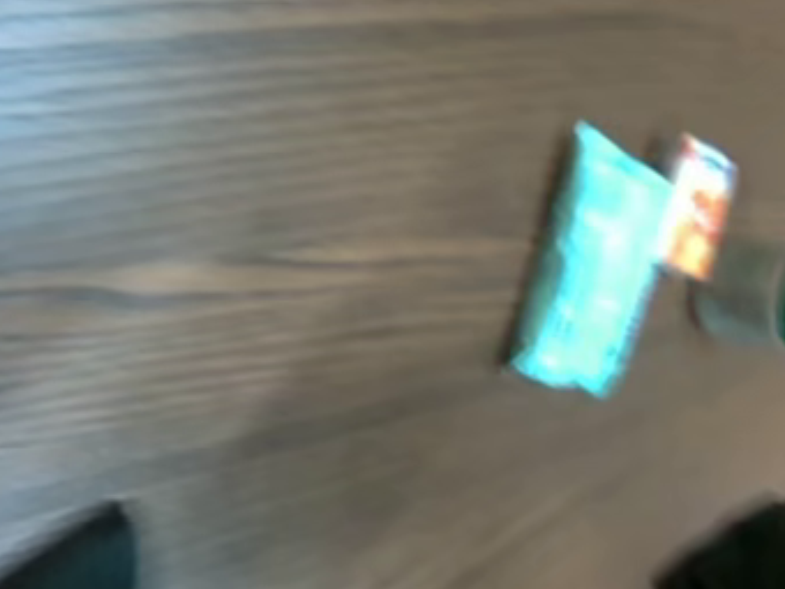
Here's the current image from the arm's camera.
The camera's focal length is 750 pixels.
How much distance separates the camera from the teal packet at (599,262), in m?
around 0.389 metres
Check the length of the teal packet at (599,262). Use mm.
around 127 millimetres
